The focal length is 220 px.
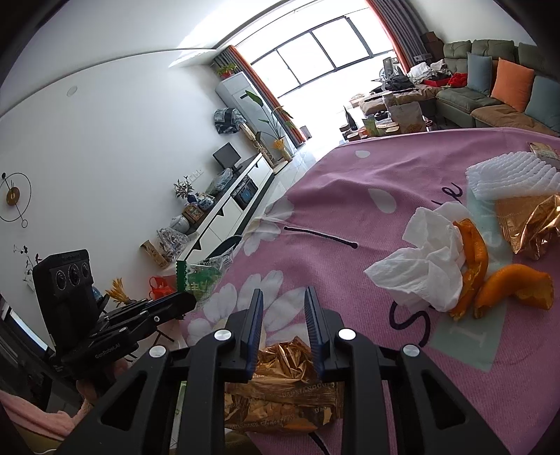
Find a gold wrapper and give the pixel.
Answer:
[287, 385]

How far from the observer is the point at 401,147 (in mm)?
239

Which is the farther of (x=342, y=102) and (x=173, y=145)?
(x=342, y=102)

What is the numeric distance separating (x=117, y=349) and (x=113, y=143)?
1.96m

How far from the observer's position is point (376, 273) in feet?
0.37

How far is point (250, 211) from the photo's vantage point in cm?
212.6

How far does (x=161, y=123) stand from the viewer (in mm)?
1698

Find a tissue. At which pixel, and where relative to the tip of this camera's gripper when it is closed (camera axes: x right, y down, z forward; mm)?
[424,265], offset (71, -25, -37)

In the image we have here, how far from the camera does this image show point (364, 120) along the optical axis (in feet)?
2.92

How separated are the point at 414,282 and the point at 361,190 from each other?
134 millimetres

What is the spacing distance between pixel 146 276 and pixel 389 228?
168.5cm

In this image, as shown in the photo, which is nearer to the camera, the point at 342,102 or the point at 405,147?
the point at 405,147

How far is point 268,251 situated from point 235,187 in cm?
190.1

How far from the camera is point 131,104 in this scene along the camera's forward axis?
1.39m

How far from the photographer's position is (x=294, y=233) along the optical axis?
0.23 meters

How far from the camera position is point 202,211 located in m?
1.78

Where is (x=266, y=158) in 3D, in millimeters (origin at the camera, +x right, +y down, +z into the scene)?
(-214, -1097, 2677)

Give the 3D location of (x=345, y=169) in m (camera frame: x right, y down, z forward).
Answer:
(0.086, -0.099, 0.276)

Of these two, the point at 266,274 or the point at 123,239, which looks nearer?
the point at 266,274
